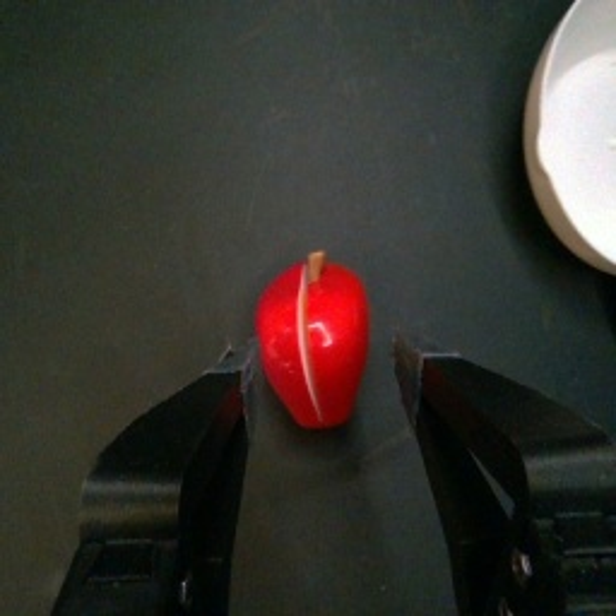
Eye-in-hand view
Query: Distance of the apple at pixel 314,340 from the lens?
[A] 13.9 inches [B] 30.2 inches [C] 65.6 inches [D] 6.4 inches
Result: [D] 6.4 inches
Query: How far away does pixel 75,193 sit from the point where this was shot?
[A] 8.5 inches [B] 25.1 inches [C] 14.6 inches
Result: [A] 8.5 inches
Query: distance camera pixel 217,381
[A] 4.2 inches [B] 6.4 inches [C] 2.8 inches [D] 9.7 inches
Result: [A] 4.2 inches
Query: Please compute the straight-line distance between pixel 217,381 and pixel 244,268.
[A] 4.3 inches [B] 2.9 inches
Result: [A] 4.3 inches
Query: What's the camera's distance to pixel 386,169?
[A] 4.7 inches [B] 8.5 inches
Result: [B] 8.5 inches
